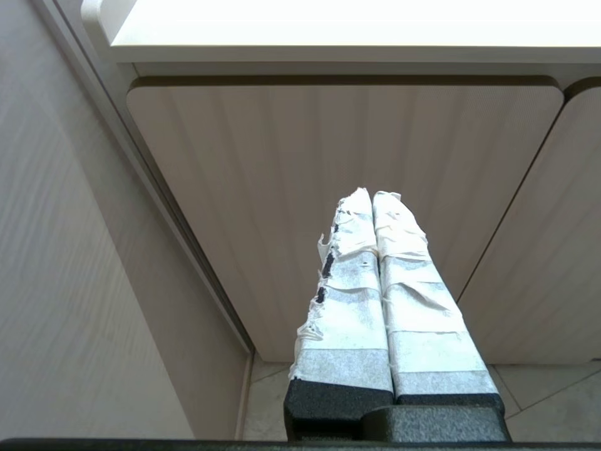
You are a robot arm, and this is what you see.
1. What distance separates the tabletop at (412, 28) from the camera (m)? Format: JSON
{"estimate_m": 0.344}
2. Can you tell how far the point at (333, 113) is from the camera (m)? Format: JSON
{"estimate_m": 0.394}
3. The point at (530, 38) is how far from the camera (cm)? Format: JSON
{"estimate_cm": 32.6}
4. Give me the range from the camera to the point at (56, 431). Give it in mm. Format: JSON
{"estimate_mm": 385}
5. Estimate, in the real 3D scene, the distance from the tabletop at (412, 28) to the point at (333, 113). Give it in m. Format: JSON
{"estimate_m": 0.101}
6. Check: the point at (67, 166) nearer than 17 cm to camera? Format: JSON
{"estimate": false}
